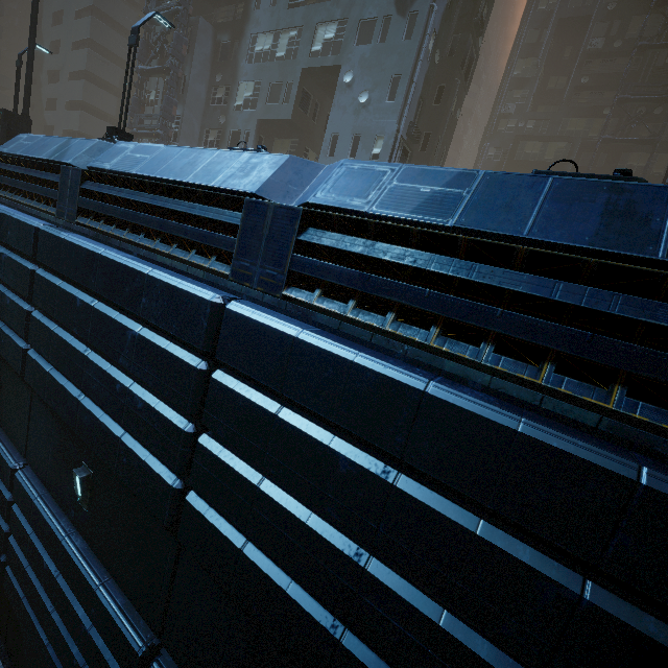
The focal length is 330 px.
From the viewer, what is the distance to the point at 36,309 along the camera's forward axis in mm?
7695

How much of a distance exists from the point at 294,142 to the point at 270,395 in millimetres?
23870

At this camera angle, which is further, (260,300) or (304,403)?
(260,300)

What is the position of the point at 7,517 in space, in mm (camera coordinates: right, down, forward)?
(-8408, 4722, 8609)

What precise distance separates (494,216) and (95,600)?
9.01 m

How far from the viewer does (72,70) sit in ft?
119

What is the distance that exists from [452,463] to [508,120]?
4585 centimetres

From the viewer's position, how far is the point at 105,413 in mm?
6012

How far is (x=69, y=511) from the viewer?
7.16 meters

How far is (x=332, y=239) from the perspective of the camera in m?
3.95

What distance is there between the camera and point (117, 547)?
6.15m

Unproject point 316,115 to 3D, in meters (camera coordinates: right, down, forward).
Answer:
(-1.20, -15.23, 23.27)

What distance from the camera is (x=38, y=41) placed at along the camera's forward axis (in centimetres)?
4066

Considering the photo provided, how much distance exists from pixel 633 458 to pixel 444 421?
1287 mm

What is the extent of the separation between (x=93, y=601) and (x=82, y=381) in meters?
4.11

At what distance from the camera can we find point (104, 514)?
20.9ft

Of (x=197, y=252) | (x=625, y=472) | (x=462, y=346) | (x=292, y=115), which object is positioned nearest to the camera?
(x=625, y=472)

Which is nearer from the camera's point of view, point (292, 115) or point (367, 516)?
point (367, 516)

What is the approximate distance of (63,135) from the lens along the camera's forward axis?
125 ft

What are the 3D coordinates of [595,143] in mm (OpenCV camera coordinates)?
(25857, -18838, 33031)

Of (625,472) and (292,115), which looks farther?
(292,115)

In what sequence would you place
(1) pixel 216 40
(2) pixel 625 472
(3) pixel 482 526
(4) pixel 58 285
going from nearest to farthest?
1. (2) pixel 625 472
2. (3) pixel 482 526
3. (4) pixel 58 285
4. (1) pixel 216 40

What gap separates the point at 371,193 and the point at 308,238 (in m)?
0.91
